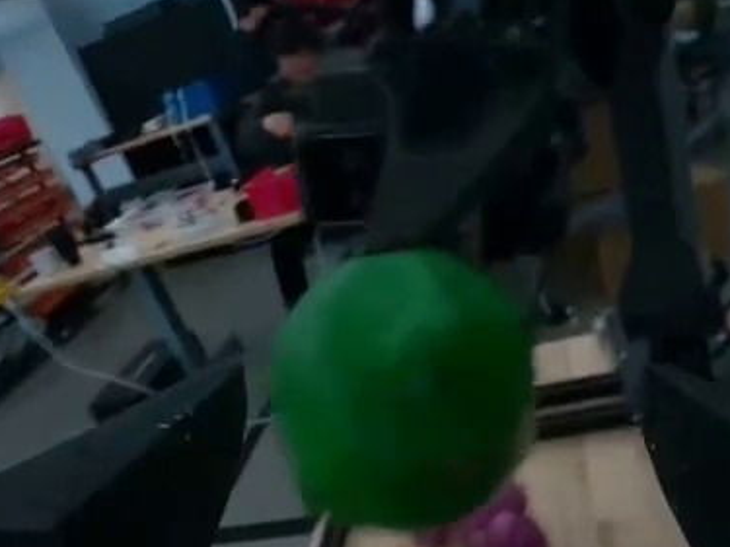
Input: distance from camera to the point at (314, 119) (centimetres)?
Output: 25.4 cm
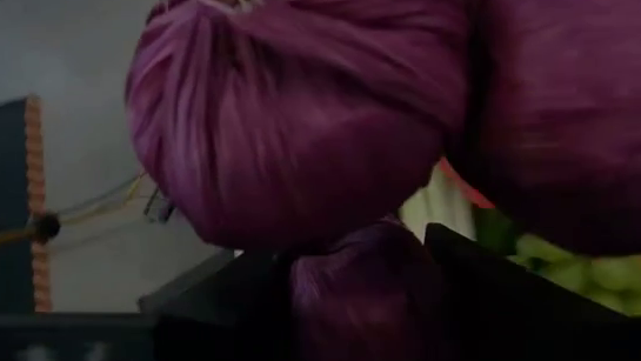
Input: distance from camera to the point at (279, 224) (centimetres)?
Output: 6.9 cm
